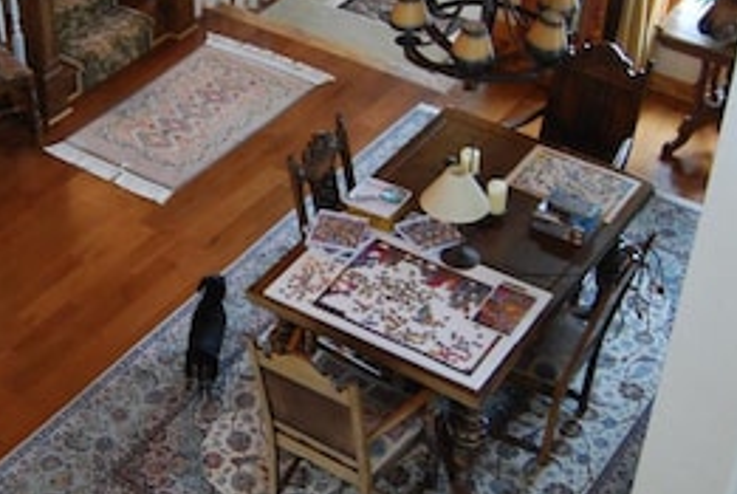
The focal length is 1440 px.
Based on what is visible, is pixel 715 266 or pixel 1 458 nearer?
pixel 715 266

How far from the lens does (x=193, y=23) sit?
342 inches

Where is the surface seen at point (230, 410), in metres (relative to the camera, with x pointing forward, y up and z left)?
(6.27, -0.71, 0.60)

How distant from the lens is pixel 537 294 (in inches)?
225

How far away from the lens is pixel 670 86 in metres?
8.58

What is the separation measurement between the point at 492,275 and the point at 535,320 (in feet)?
1.01

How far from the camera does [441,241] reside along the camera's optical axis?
235 inches

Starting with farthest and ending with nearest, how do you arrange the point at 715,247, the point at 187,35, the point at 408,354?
the point at 187,35, the point at 408,354, the point at 715,247

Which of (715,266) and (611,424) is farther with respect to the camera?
(611,424)

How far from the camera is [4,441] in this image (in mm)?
6046

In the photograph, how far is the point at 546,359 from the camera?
598 centimetres

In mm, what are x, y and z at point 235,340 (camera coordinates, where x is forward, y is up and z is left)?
(6586, -426, 607)

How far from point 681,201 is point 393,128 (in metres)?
1.54

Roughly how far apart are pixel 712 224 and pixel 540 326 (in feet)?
8.01

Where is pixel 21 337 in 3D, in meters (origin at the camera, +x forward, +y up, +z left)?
(6.54, -0.42, 1.60)

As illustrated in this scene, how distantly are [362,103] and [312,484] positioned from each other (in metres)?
2.82

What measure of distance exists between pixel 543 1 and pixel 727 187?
1962 millimetres

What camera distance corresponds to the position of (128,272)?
272 inches

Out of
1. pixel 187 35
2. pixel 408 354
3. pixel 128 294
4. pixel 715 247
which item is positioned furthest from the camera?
pixel 187 35

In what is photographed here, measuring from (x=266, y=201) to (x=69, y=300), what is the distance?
1206mm

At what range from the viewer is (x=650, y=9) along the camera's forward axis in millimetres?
8370

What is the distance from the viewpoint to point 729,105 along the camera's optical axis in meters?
3.13

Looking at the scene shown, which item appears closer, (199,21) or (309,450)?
(309,450)
